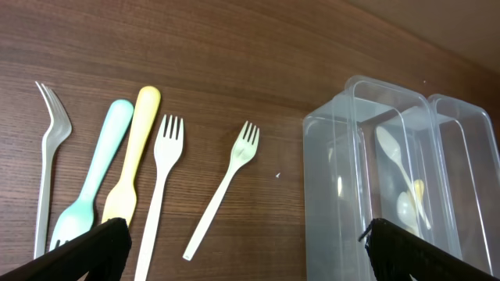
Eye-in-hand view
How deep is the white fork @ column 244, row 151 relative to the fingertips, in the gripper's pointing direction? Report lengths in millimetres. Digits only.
182
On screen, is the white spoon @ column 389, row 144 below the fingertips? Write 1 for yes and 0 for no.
0
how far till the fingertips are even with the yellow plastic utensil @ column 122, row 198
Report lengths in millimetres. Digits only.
115
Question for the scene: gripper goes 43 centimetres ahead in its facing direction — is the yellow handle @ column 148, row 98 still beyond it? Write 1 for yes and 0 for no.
0
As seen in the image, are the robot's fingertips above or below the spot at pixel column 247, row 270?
above
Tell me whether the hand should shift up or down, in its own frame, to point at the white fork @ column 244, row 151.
down
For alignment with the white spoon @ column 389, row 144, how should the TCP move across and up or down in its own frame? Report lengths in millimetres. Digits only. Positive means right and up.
(206, -97)
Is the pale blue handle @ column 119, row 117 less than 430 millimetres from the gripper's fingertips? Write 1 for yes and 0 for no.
1
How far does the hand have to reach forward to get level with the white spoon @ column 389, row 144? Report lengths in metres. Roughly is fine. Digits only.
0.26
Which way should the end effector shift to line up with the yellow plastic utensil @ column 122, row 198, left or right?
left
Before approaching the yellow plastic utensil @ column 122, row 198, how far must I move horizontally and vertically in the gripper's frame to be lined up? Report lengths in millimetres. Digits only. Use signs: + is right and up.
(-118, -78)
